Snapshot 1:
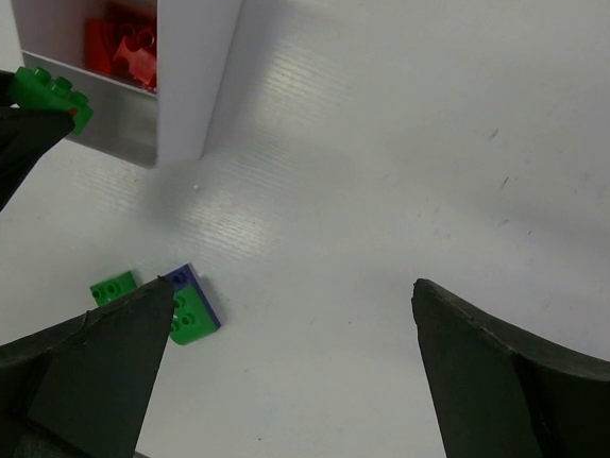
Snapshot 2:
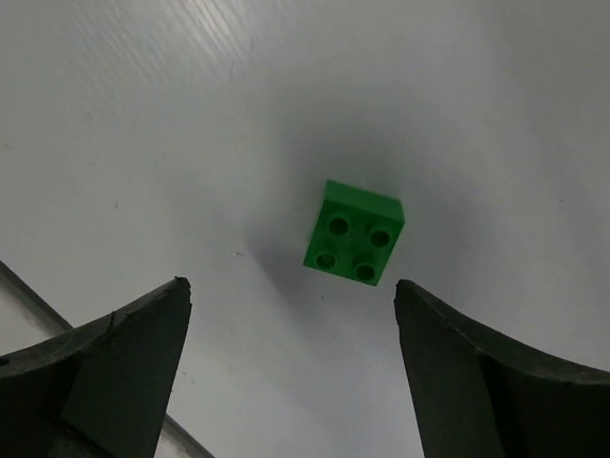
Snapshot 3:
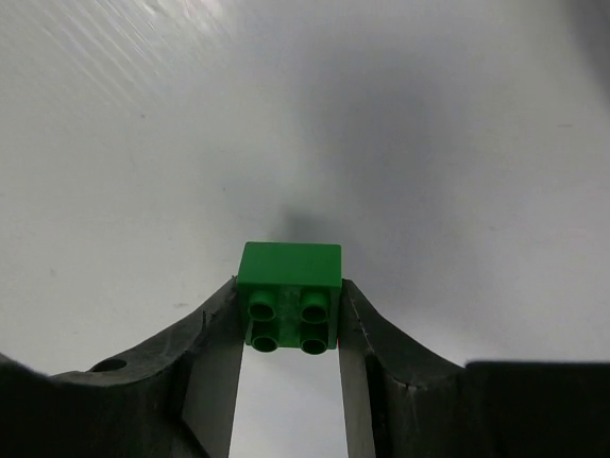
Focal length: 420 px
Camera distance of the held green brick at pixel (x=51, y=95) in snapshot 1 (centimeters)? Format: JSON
{"value_cm": 24.0}
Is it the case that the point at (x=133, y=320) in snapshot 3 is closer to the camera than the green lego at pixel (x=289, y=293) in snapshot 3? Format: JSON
{"value": false}
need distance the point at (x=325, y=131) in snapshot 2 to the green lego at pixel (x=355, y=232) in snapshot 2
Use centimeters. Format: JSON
{"value_cm": 4.1}
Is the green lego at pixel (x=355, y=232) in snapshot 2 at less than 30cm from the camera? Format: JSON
{"value": true}
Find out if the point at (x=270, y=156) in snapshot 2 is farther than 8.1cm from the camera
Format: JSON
{"value": true}
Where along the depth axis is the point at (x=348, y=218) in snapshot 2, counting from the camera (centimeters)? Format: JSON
{"value_cm": 15.7}
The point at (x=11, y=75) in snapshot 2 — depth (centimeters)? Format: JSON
{"value_cm": 16.7}
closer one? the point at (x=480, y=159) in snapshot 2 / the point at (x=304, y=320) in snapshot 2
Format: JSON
{"value": "point at (x=480, y=159) in snapshot 2"}
